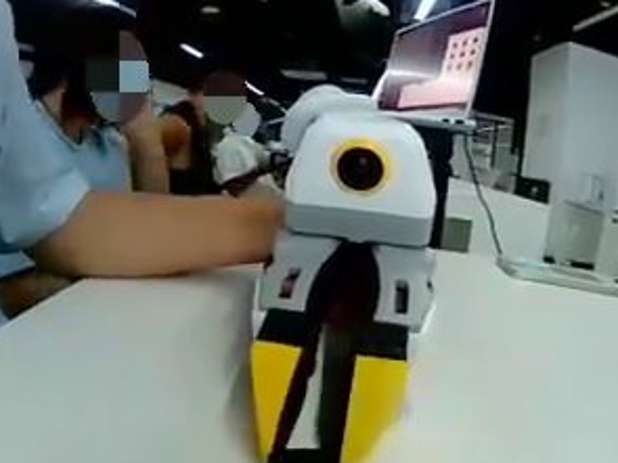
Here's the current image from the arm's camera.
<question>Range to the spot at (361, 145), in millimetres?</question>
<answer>It's roughly 208 millimetres from the lens.</answer>
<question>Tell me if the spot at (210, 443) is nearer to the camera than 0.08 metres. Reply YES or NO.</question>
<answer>NO</answer>
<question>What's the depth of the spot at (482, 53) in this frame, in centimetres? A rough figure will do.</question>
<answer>It's 65 centimetres away.</answer>
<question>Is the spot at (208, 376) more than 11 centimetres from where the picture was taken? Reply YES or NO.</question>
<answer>YES</answer>
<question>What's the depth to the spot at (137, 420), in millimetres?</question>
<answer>Close to 163 millimetres.</answer>
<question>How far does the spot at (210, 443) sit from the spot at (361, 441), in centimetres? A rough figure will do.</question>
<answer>roughly 6 centimetres</answer>
